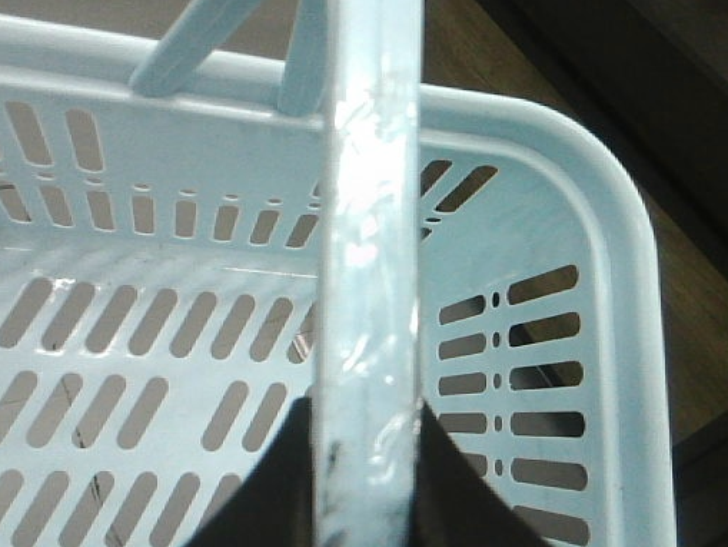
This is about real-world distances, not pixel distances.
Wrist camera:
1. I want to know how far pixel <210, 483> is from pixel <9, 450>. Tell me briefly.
Looks like 3.3 in.
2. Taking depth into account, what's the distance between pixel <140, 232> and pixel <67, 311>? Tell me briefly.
They're about 1.9 in apart.
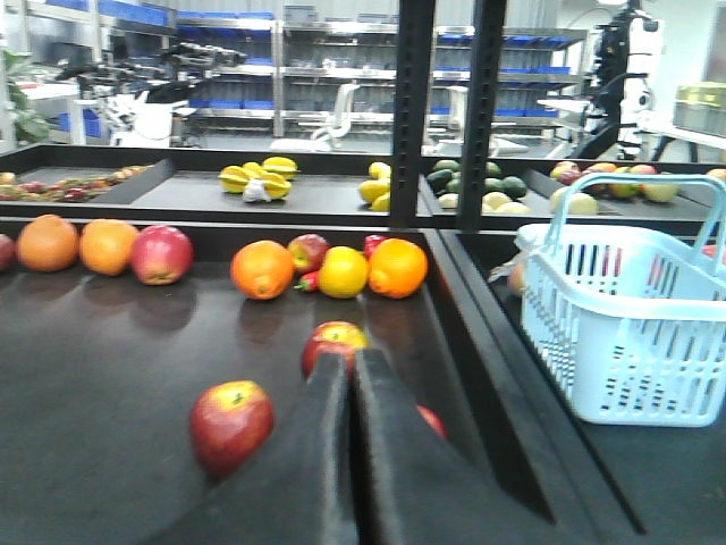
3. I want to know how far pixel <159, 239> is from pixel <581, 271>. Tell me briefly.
Looks like 25.1 in.
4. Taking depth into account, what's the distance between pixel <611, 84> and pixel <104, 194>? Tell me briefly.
They're about 84.4 in apart.
